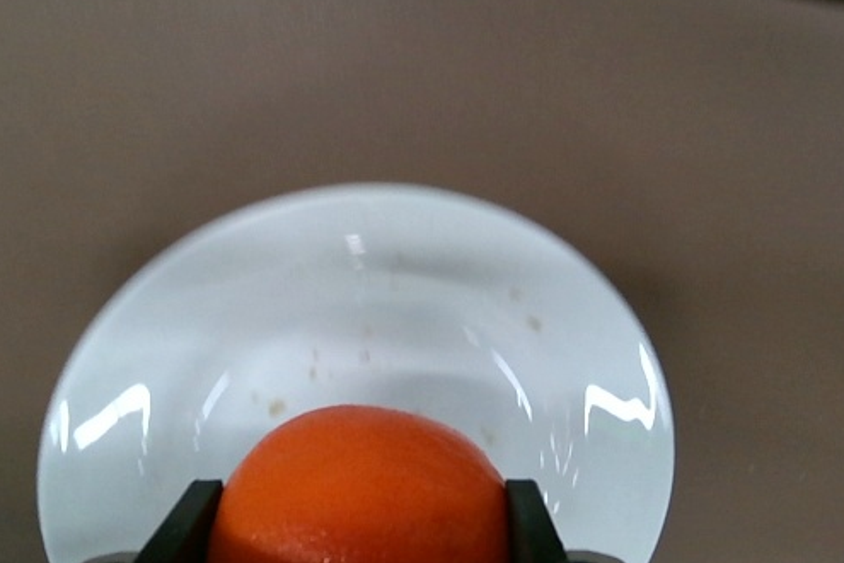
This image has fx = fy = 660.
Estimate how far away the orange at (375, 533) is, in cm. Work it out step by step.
Actual size ≈ 6.1 cm
Edge pixels: (212, 533), (508, 533)
Size in the image = 508 − 212 = 296 px
Depth = focal length × actual size ÷ size in the image = 660 × 6.1 ÷ 296 = 13.6 cm
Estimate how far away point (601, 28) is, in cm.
23.7
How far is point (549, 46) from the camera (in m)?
0.24
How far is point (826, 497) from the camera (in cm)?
30.3
